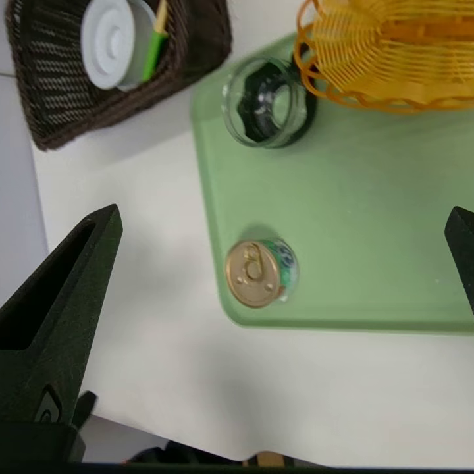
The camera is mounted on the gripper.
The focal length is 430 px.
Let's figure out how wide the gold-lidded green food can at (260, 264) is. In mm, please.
~72 mm.
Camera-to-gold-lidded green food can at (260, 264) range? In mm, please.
~398 mm.
